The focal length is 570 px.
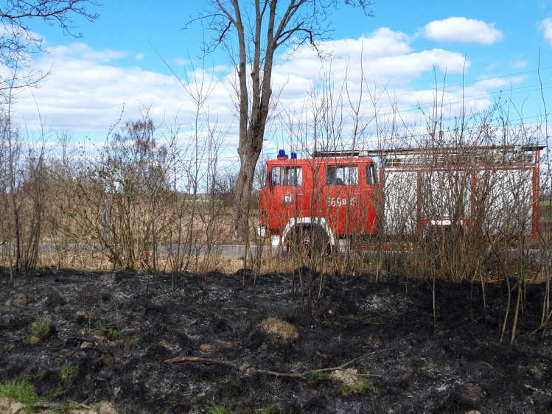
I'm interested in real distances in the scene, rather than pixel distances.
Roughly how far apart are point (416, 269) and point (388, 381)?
2.47 metres

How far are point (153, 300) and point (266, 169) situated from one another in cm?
313

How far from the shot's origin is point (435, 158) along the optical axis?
576 cm

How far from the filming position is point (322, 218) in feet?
21.0

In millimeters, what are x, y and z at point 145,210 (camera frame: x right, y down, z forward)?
(-1590, 42, 6973)

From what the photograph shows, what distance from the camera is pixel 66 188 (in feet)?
23.7

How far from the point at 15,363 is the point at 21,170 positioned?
3.14 metres

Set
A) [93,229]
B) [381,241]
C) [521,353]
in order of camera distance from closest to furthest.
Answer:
[521,353] < [381,241] < [93,229]

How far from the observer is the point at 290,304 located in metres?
5.22

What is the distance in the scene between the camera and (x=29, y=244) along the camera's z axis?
6456 mm

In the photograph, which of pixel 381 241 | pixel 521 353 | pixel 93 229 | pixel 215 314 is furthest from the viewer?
pixel 93 229

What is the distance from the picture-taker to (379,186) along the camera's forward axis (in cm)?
612

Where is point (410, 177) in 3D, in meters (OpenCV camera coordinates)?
(1.43, -0.32, 6.04)

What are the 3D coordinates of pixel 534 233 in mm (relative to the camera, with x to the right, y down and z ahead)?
(2325, 236, 5081)

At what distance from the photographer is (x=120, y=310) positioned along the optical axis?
5.04 metres

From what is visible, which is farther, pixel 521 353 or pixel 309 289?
pixel 309 289

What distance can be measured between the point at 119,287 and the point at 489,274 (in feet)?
12.3

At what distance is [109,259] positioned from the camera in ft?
23.8

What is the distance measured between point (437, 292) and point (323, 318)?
133 centimetres

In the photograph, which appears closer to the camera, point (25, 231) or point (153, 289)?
point (153, 289)

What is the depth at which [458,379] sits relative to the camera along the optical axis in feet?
12.0

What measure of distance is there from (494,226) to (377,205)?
119cm
